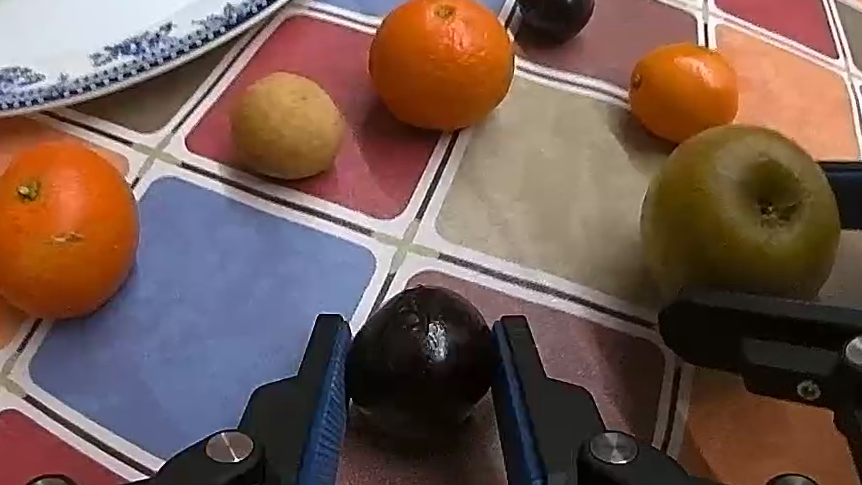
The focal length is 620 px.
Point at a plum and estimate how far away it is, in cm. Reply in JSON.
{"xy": [420, 371], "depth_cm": 10.5}
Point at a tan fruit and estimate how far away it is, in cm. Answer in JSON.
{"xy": [288, 126], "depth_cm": 14.8}
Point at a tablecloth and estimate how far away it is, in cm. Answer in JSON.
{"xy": [228, 299], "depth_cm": 14.0}
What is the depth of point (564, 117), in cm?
18.5
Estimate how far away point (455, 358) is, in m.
0.107
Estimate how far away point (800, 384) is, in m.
0.092
